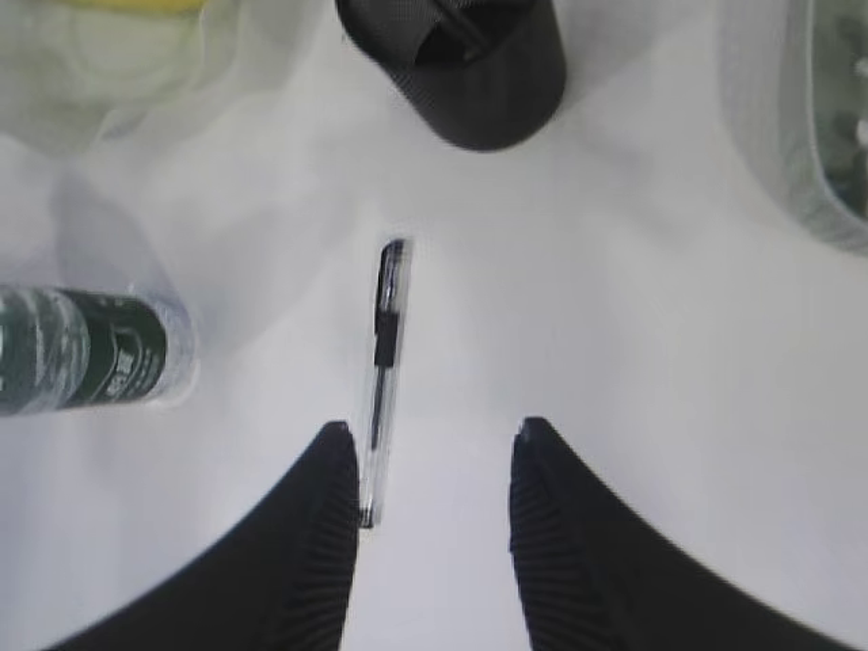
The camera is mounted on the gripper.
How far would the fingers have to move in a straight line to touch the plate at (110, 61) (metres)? 0.392 metres
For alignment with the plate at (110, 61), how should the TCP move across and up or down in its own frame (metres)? 0.190 metres to the left and 0.036 metres up
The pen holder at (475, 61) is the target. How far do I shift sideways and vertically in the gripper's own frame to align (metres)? 0.020 metres to the right and 0.051 metres up
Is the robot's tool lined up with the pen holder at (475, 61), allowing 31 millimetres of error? Nope
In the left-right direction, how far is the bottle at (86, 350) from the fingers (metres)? 0.150 metres to the left
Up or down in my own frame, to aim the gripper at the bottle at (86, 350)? Down
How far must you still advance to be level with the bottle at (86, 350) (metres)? 0.167 metres
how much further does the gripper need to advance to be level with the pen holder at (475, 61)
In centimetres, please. 15.9 centimetres
